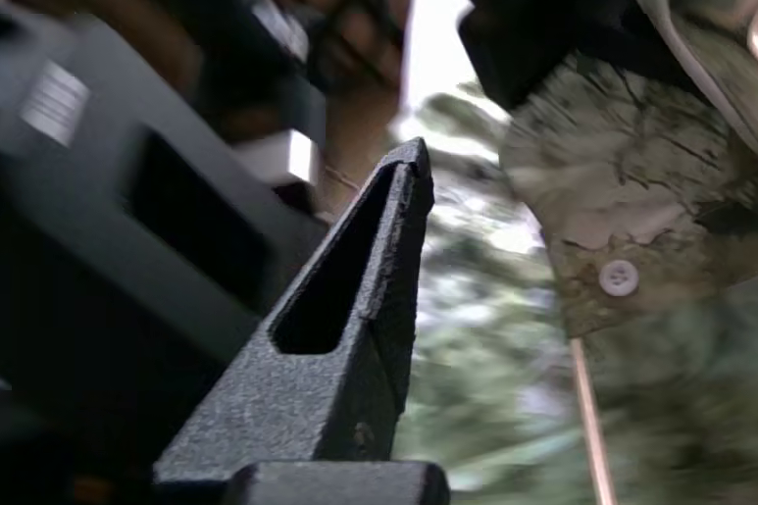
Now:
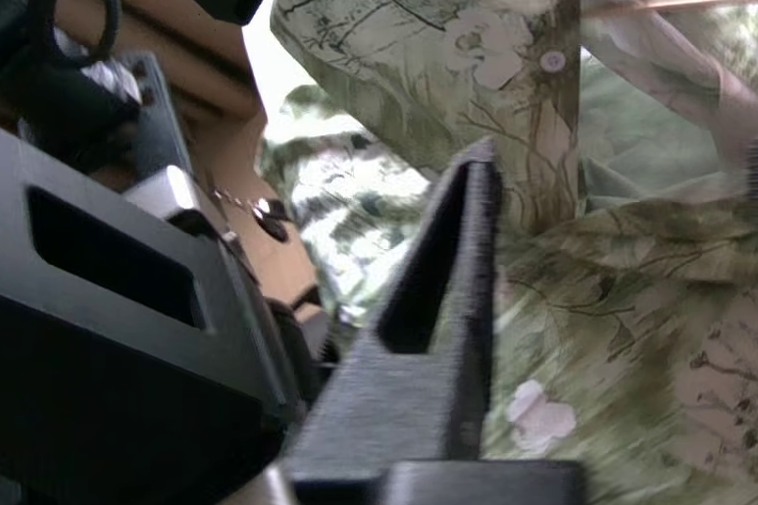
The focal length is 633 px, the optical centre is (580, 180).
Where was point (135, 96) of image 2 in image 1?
[299, 54]
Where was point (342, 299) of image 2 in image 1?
hidden
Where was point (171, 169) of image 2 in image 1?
[295, 133]
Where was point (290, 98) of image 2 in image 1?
[431, 102]
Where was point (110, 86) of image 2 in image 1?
[278, 37]
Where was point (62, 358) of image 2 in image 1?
[101, 315]
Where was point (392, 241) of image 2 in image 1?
[470, 292]
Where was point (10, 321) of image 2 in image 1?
[61, 266]
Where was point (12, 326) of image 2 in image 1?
[62, 271]
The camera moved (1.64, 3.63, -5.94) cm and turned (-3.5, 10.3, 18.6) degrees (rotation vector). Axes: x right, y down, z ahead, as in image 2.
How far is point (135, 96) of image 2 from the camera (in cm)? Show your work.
Match in image 1: (299, 54)
Lens distortion: small
Corrected for the turn = (299, 54) rotated by (3.5, -10.3, -18.6) degrees = (110, 126)
Disparity in y = 126 − 96 = 30 px
Pixels from centre = 126 − 180 = -54 px
Depth = (focal length × move down − pixels from centre × move ahead) / disparity = (633 × 3.63 − (-54) × (-5.94)) / 30 = (2297.79 − 320.76) / 30 = 1977.03 / 30 = 65.9 cm
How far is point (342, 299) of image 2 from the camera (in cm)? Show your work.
Match in image 1: hidden, so can't triangulate
Depth ≈ 46.9 cm
